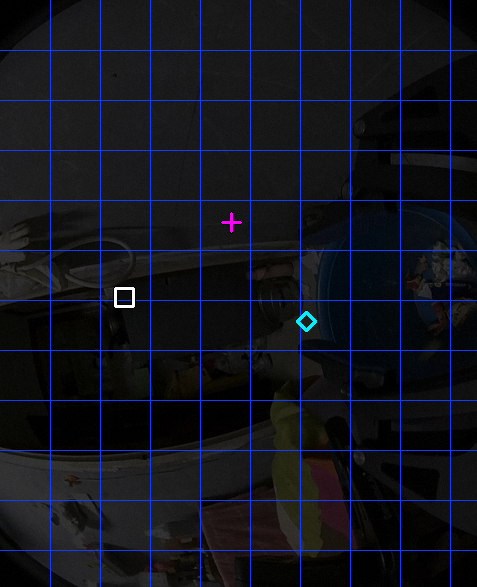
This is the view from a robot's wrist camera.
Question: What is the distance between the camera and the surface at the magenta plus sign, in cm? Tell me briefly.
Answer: 84 centimetres or so.

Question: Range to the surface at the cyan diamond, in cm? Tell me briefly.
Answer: Somewhere near 107 centimetres.

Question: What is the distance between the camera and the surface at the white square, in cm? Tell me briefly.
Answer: Somewhere near 103 centimetres.

